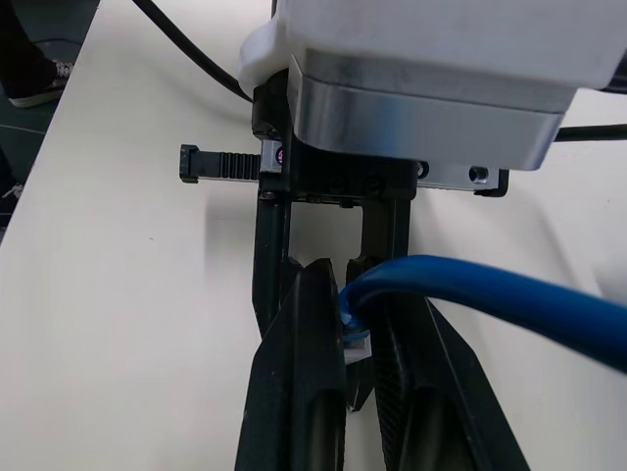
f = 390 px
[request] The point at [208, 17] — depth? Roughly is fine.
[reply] ~21 centimetres
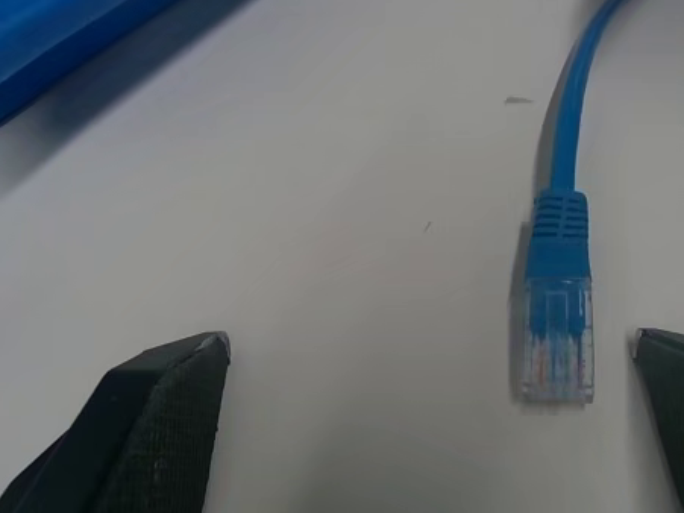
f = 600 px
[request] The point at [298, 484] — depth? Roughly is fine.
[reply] ~9 centimetres
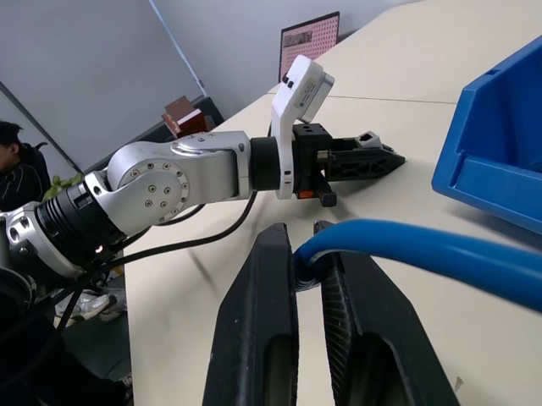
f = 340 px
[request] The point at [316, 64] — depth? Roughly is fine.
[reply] ~23 centimetres
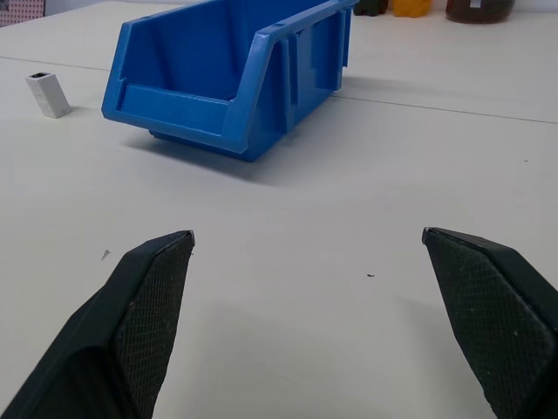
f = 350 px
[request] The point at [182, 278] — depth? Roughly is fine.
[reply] ~9 centimetres
